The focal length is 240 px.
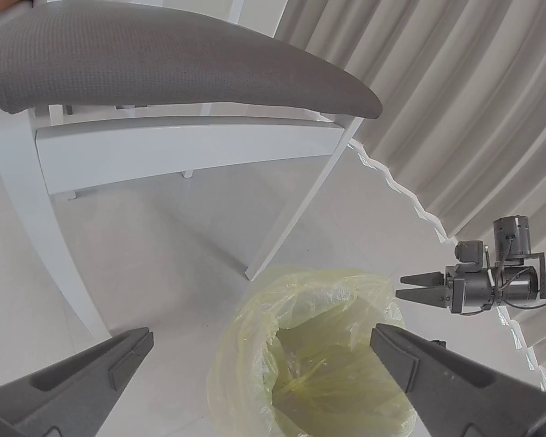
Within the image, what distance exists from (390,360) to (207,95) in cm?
15.1

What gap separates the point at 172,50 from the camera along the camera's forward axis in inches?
3.83

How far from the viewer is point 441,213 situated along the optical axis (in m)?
1.194

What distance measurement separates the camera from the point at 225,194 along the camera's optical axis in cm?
71.8

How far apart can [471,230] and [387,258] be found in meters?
0.712

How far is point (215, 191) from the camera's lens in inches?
27.82

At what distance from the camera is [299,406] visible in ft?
1.178

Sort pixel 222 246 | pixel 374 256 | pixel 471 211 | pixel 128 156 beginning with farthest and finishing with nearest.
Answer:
1. pixel 471 211
2. pixel 374 256
3. pixel 222 246
4. pixel 128 156

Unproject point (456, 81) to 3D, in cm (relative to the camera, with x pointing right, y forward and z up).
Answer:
(94.3, 93.9, 67.9)

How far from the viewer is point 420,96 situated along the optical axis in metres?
1.091

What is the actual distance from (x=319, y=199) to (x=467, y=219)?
2.778ft

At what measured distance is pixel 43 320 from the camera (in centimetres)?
30.0

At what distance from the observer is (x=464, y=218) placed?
1063 millimetres

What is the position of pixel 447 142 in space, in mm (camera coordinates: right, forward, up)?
(928, 1079, 390)

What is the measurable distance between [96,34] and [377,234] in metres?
0.980

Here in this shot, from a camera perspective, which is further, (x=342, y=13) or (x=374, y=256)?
(x=342, y=13)

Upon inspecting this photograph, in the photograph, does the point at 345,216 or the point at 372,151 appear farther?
the point at 372,151

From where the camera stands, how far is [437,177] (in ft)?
3.841

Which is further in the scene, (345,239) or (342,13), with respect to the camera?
(342,13)

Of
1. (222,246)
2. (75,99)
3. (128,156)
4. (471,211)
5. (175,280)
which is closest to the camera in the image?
(75,99)

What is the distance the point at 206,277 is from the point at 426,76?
1.385m

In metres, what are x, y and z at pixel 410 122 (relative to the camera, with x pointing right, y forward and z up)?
(0.779, 1.193, 0.528)

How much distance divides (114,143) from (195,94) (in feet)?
0.195
